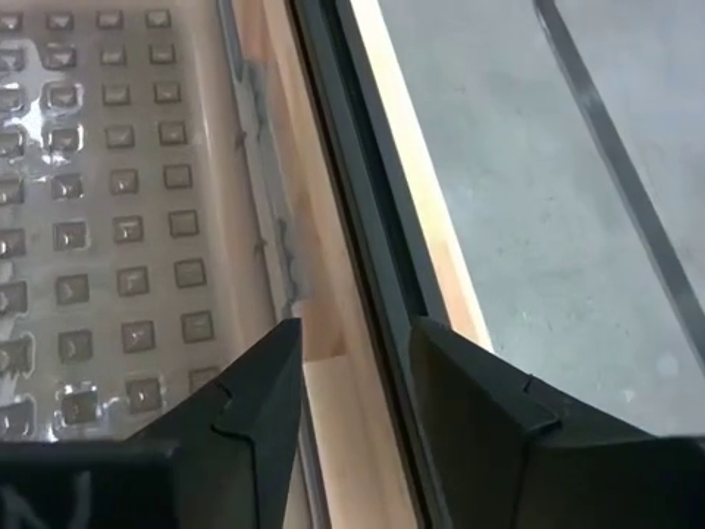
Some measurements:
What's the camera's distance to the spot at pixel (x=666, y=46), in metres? 1.74 m.
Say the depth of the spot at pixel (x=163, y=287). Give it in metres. 0.15 m.
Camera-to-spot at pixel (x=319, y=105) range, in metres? 0.18 m.
